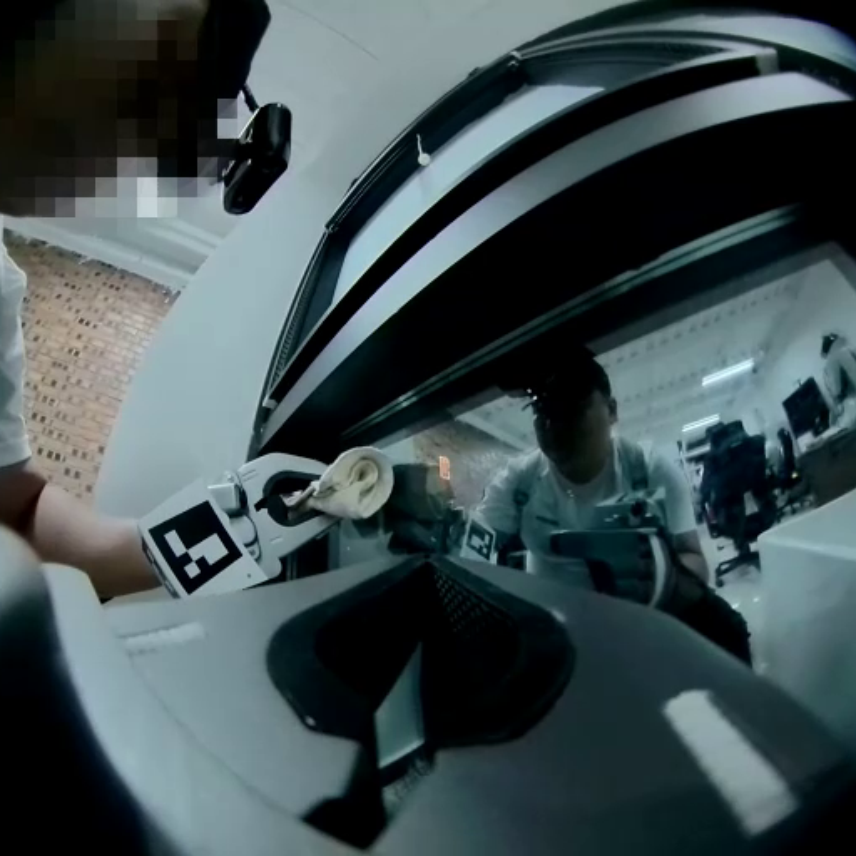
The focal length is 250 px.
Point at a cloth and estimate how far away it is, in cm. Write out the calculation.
Location: (350, 487)
Opposite edges: (326, 470), (363, 521)
Span in pixels = sqrt((363 - 326)^2 + (521 - 470)^2) = 63 px
Physical span ≈ 5.7 cm
Depth = focal length * physical span / span in pixels = 250 * 5.7 / 63 = 22.6 cm
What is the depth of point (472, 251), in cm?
14.9
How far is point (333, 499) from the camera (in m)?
0.222
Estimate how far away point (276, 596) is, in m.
0.056
